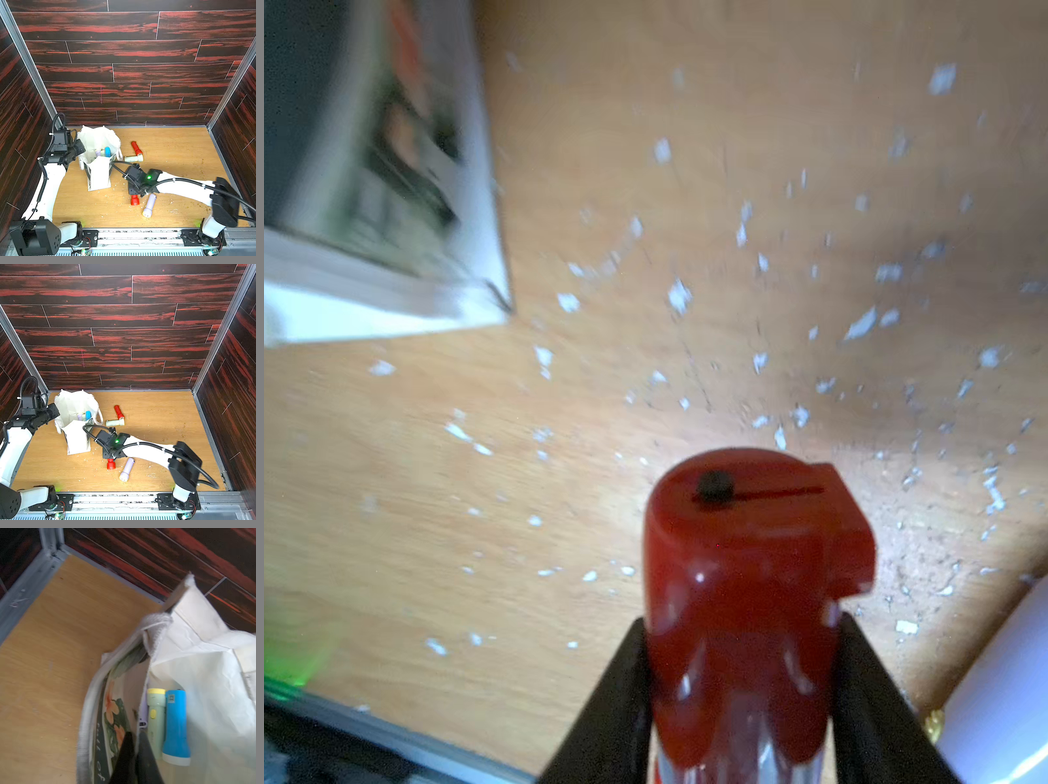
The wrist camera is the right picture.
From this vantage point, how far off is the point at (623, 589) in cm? 20.5 cm.
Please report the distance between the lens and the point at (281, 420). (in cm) 26.4 cm.
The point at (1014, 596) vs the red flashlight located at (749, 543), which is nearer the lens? The red flashlight located at (749, 543).
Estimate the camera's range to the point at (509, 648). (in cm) 23.2 cm.
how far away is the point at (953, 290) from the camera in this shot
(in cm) 14.2 cm.
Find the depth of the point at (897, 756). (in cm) 5.7 cm.
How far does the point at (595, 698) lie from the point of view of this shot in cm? 7.6 cm.
